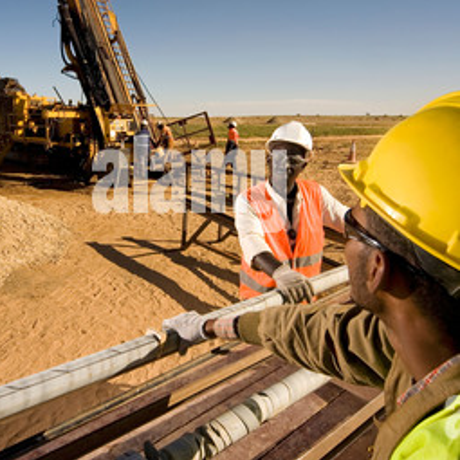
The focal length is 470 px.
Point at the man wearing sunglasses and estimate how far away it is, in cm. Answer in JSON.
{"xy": [284, 220], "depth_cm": 247.3}
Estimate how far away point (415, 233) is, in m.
1.357
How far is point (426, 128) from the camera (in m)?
1.368
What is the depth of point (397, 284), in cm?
138.8
